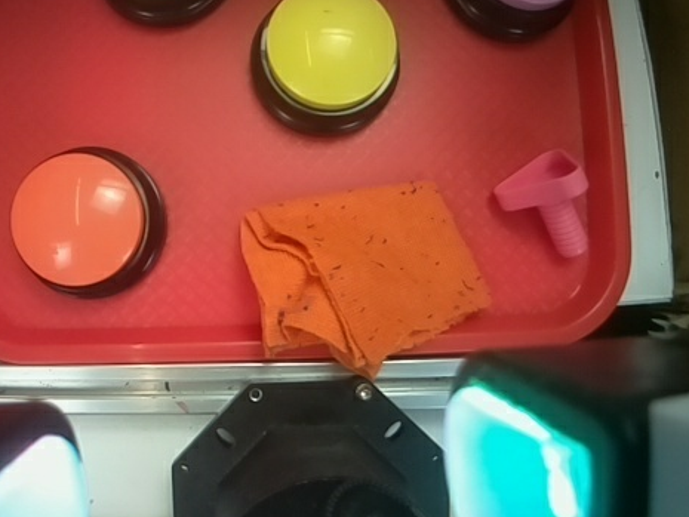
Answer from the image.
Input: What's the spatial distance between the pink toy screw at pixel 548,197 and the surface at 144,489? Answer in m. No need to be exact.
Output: 0.29 m.
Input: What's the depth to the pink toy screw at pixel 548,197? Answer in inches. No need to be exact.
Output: 11 in.
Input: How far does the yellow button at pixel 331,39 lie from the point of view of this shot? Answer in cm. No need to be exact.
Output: 26 cm.
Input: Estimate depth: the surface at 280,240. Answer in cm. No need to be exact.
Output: 27 cm.
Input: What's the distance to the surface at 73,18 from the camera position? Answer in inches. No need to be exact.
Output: 11 in.
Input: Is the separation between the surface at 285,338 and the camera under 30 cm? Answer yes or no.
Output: Yes.
